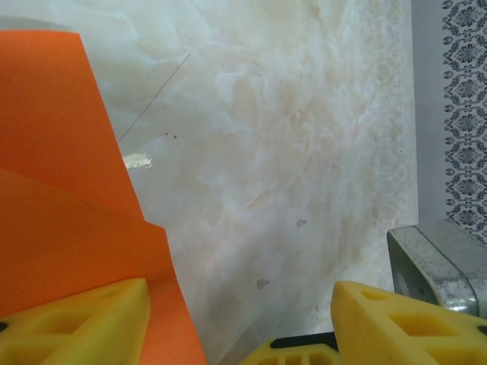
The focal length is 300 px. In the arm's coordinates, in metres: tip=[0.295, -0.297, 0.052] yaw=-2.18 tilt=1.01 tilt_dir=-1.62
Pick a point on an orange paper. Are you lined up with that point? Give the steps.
Orange paper: pixel (68, 189)
Going straight down, the gripper lands at: (184, 278)
Offset right in the picture ≈ -0.038 m
Offset up in the picture ≈ 0.033 m
Picture right, in the arm's axes = (cos(yaw), sin(yaw)) = (cos(-2.18), sin(-2.18)) = (-0.572, -0.820)
Picture up, in the arm's axes = (-sin(yaw), cos(yaw)) = (0.820, -0.572)
Move = offset right · picture right + offset up · picture up = -0.038 · (-0.572, -0.820) + 0.033 · (0.820, -0.572) = (0.049, 0.012) m
Target = tip + move = (0.295, -0.297) + (0.049, 0.012) = (0.344, -0.285) m
Distance to move = √(0.049² + 0.012²) = 0.050 m
Lined up (within 0.02 m)? 0.050 ≥ 0.02, so no
